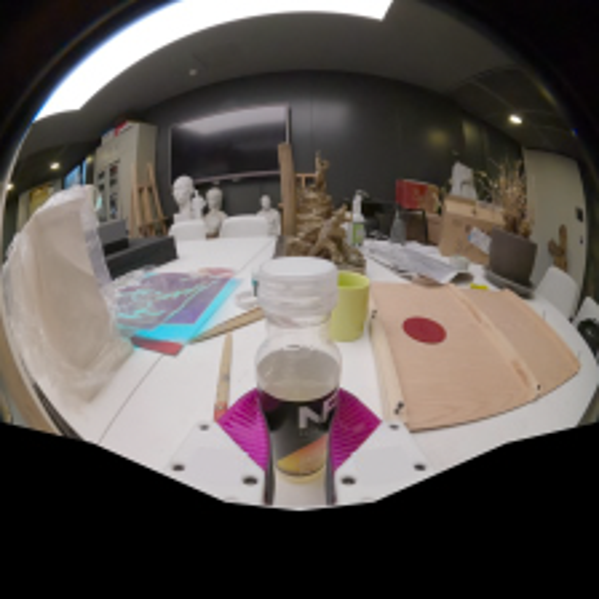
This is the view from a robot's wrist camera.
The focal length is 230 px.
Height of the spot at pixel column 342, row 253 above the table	58mm.
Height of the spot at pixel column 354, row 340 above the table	0mm.
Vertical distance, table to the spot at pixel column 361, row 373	0mm.
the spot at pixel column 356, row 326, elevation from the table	24mm.
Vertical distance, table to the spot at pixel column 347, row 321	36mm.
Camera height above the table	224mm.
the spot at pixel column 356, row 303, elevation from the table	68mm.
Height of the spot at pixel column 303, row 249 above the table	64mm.
